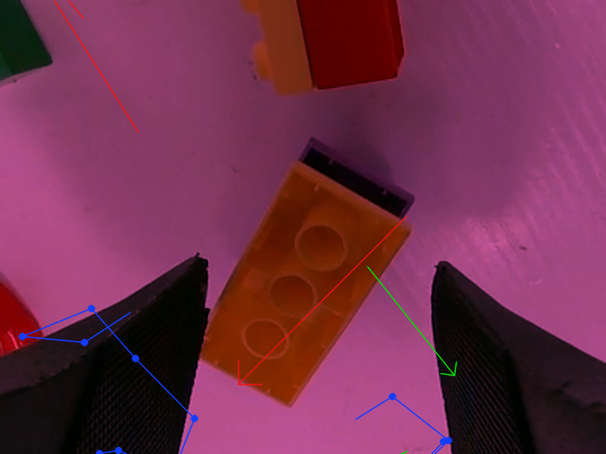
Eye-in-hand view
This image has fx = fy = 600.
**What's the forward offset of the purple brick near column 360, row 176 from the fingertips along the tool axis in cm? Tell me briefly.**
1.9cm from the fingertips.

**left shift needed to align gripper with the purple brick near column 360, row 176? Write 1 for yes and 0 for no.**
0

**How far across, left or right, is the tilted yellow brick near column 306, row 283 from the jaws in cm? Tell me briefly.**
0.3cm to the left, roughly.

